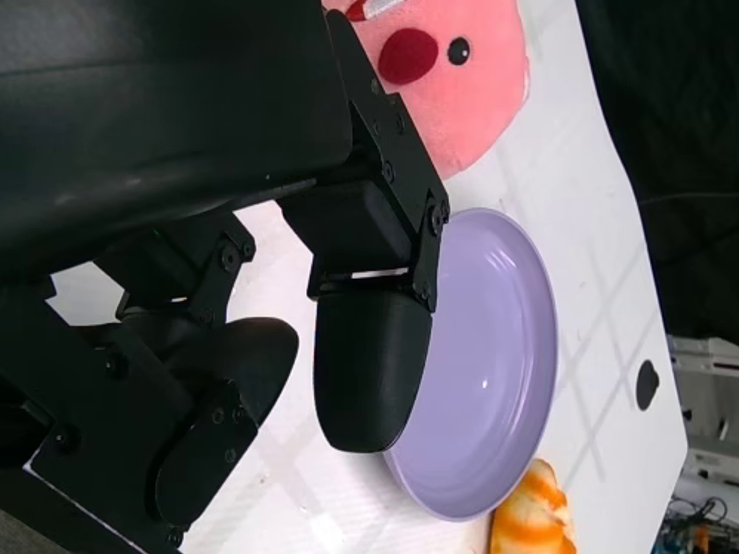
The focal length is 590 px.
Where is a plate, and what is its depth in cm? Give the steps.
Position in the image: (487, 363)
Edges: (445, 519), (521, 228)
Span in the image = √((521 − 445)² + (519 − 228)²) = 301 px
True span ≈ 20.5 cm
Distance from the camera = focal length × true span / span in the image = 590 × 20.5 / 301 = 40.2 cm
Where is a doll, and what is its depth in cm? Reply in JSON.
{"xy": [436, 51], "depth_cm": 21.8}
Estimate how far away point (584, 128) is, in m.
0.521
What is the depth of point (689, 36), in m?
0.723
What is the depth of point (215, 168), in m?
0.071
